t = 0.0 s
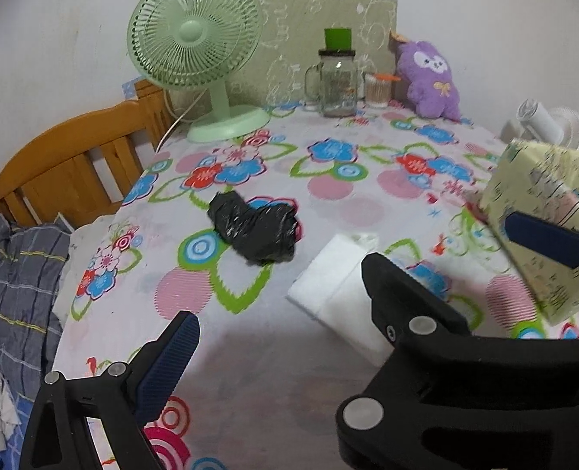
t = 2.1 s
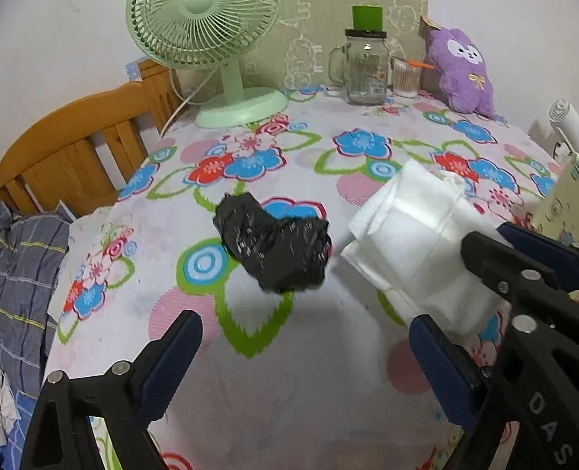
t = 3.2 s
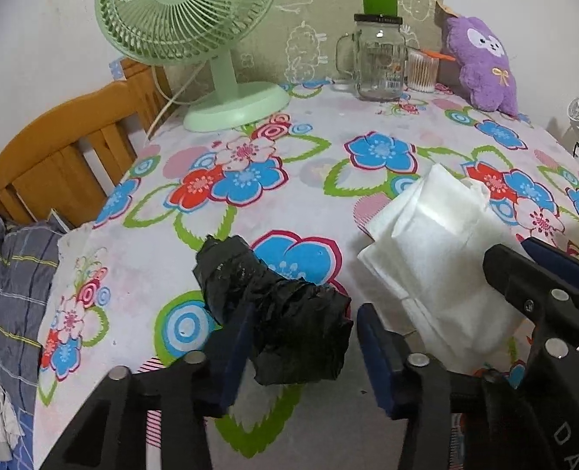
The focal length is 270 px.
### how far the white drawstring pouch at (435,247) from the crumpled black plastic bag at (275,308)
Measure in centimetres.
7.6 centimetres

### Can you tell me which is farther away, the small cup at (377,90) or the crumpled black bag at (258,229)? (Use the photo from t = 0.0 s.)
That's the small cup.

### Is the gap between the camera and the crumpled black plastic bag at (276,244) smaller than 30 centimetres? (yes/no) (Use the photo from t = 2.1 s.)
yes

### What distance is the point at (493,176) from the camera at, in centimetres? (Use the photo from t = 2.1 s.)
Somewhere near 25.2 centimetres.

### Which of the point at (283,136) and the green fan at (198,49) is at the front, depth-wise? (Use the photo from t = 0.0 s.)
Looks like the green fan at (198,49).

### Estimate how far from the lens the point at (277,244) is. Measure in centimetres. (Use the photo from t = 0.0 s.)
Maybe 20.9 centimetres.

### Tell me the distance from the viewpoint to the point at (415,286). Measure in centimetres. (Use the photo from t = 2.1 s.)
About 11.0 centimetres from the camera.

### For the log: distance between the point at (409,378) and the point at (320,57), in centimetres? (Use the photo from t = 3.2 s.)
Roughly 52.1 centimetres.

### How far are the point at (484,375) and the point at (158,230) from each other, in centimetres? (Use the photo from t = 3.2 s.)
approx 24.4 centimetres

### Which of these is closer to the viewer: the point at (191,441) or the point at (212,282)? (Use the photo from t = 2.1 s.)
The point at (191,441), I think.

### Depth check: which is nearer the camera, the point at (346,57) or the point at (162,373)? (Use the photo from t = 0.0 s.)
Should be the point at (162,373).

